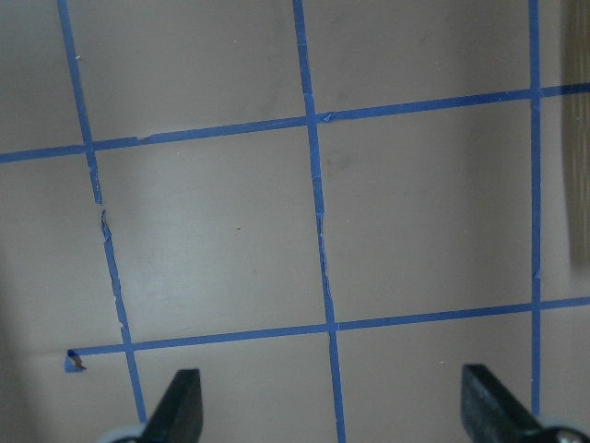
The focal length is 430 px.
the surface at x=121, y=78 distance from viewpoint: 45 centimeters
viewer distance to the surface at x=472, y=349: 51 centimeters
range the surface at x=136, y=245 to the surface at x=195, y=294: 9 centimeters
